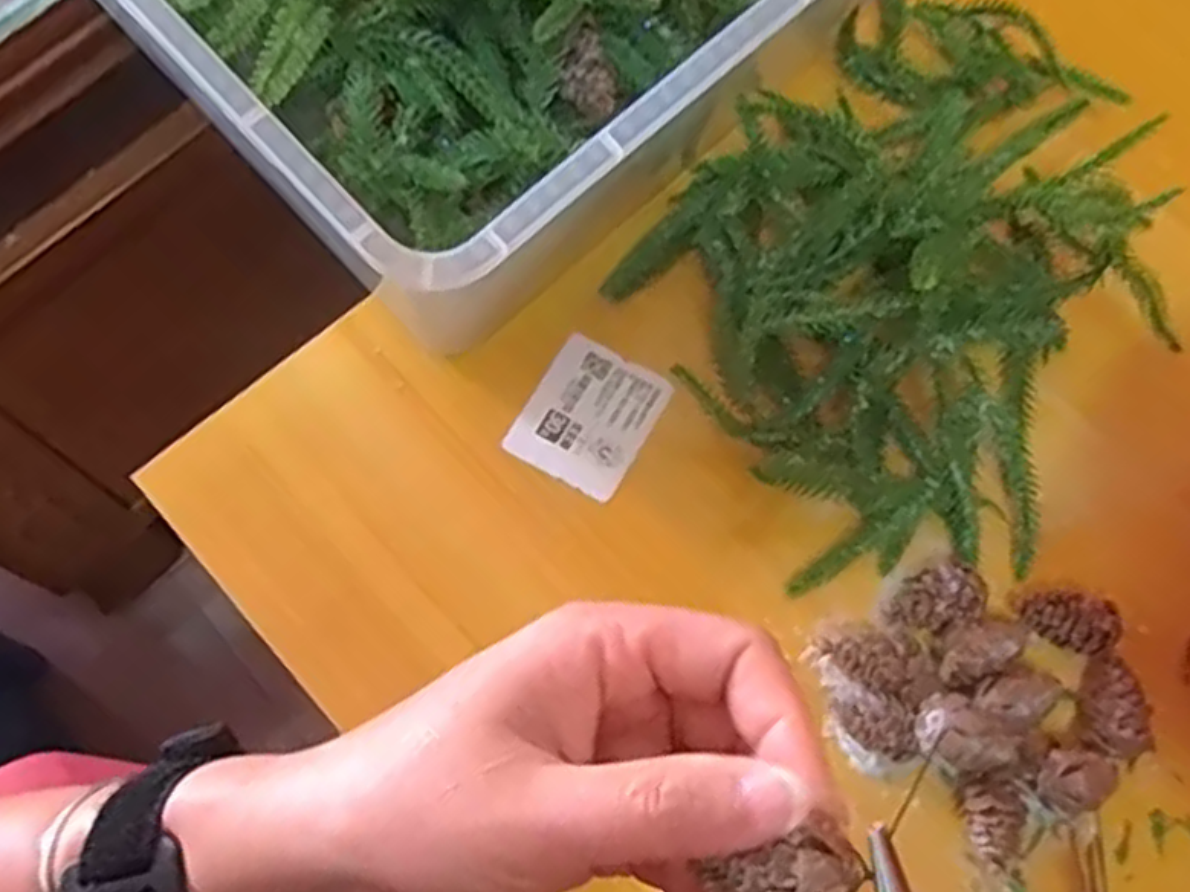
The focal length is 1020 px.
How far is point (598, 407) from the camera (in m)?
0.403
